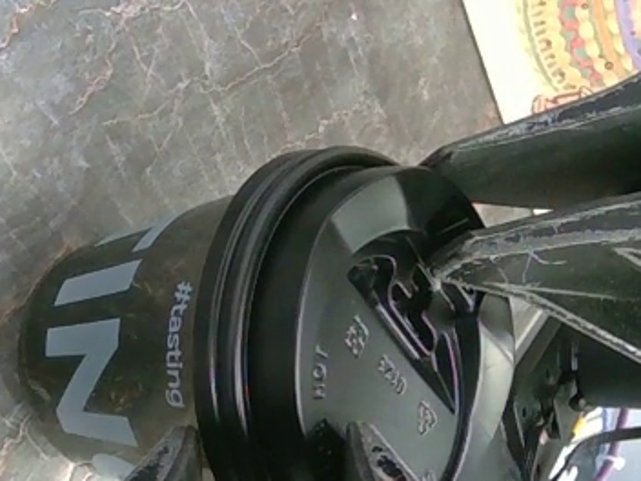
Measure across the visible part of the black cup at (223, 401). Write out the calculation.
True span ≈ 9.4 cm
Endpoints: (92, 463), (462, 290)
Span in the image = √((462 - 92)² + (463 - 290)²) = 408 px
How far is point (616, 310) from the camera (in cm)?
18.8
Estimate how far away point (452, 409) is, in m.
0.174
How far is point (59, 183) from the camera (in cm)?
21.7
